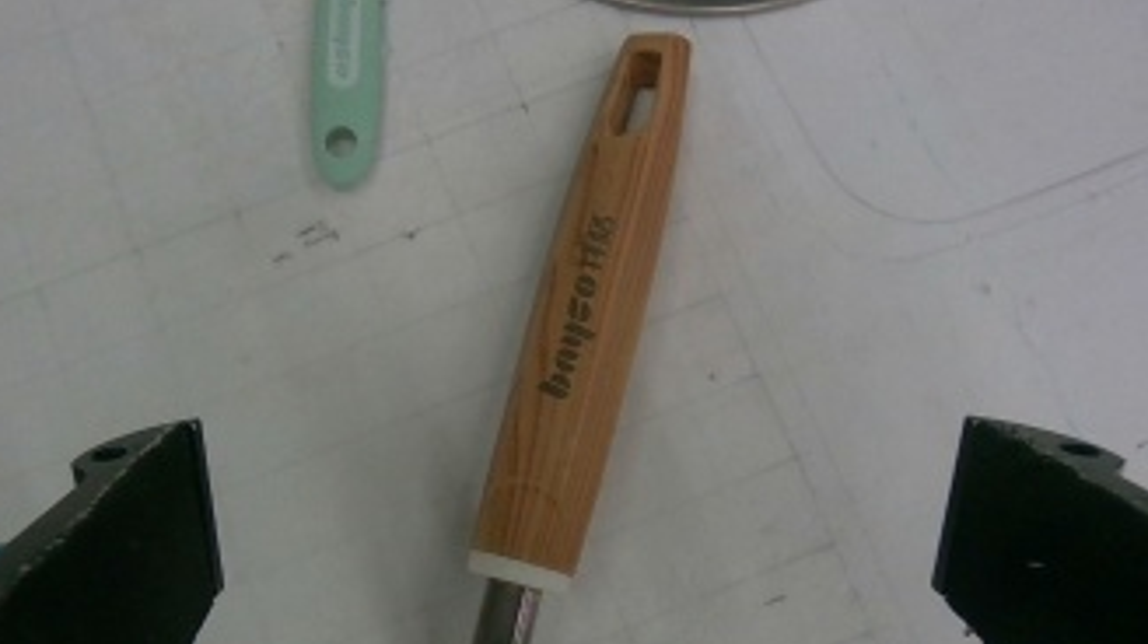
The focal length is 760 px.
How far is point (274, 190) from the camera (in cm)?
17.3
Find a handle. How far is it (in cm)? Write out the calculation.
Position in the image: (582, 330)
Edge pixels: (539, 294), (641, 321)
Apparent size = sqrt((641 - 539)^2 + (321 - 294)^2) = 106 px
True size: about 2.1 cm
Distance = focal length * true size / apparent size = 760 * 2.1 / 106 = 15.1 cm
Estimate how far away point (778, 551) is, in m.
0.16
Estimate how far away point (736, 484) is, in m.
0.16
